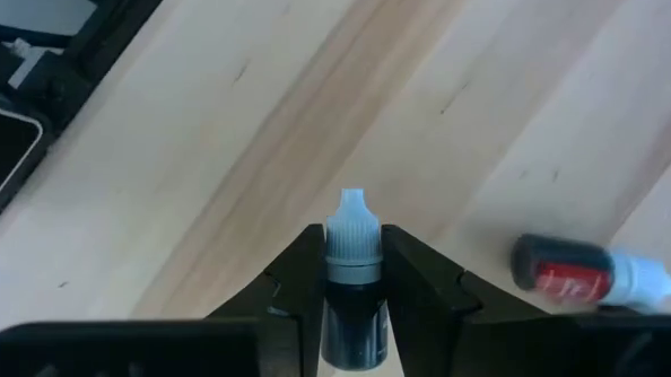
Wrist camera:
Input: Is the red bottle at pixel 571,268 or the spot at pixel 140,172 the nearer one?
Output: The red bottle at pixel 571,268.
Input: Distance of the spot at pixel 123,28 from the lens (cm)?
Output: 13.9 centimetres.
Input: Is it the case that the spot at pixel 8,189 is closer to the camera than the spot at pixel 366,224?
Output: No.
